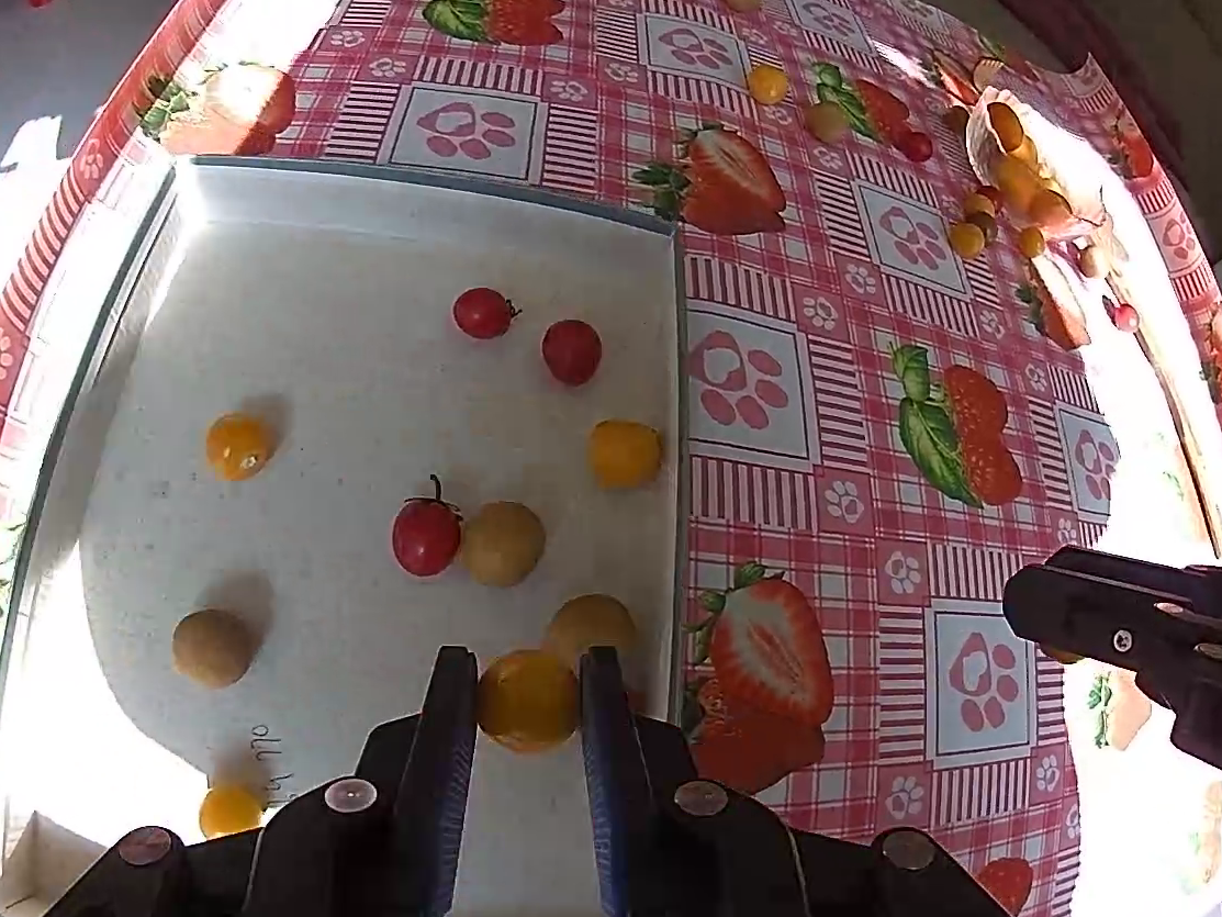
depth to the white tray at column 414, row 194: 24.3 cm
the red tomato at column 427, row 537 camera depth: 20.7 cm
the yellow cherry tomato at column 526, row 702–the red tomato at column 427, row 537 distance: 9.8 cm
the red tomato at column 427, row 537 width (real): 2.2 cm
